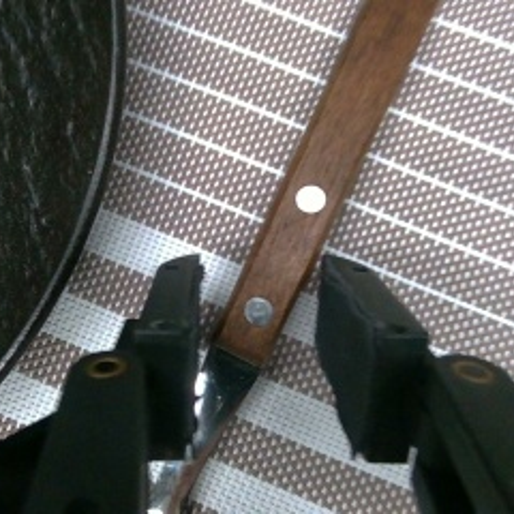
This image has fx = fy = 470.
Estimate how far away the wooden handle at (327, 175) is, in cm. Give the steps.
True size ≈ 1.5 cm
Edge pixels: (293, 159), (351, 186)
Size in the image = √((351 − 293)² + (186 − 159)²) = 64 px
Distance from the camera = focal length × true size ÷ size in the image = 470 × 1.5 ÷ 64 = 11.0 cm
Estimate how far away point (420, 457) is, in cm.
6.9
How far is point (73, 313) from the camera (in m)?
0.119
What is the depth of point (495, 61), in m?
0.119
